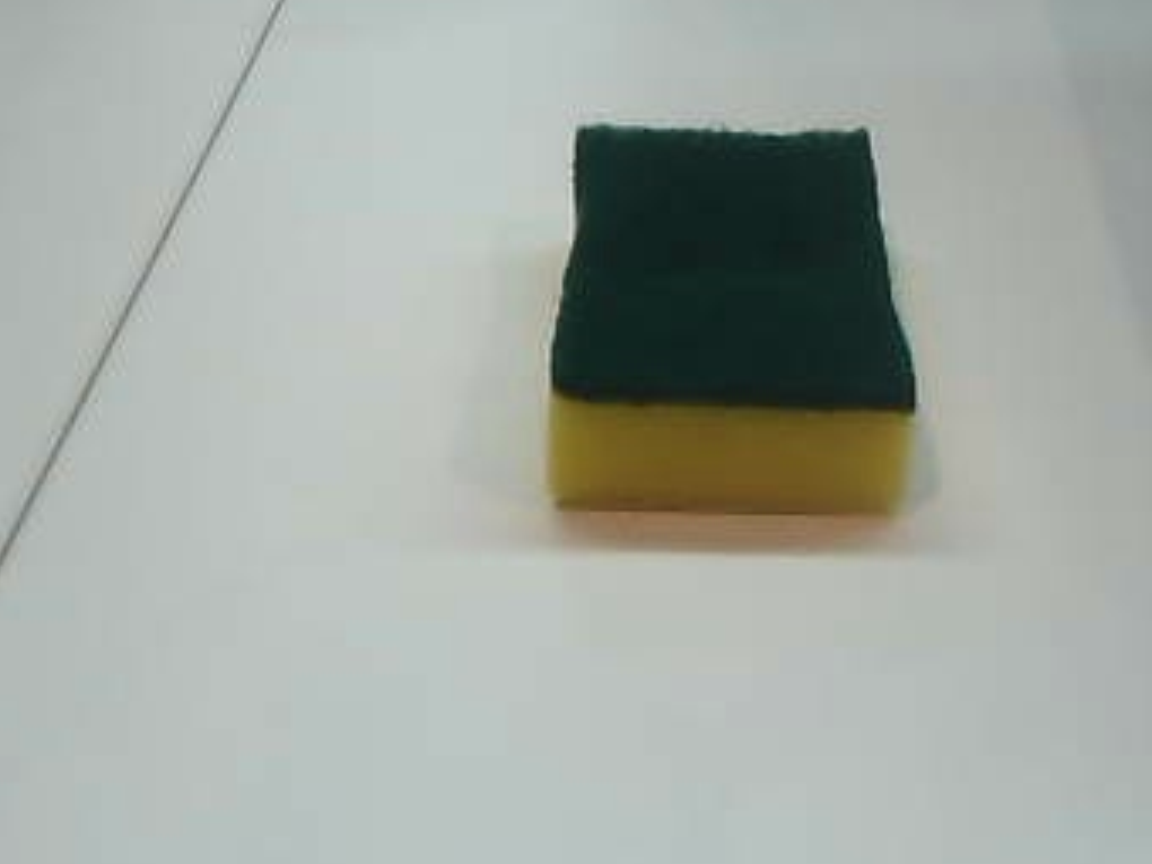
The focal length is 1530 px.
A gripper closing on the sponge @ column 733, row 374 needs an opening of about 7 cm.
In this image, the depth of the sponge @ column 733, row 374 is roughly 29 cm.
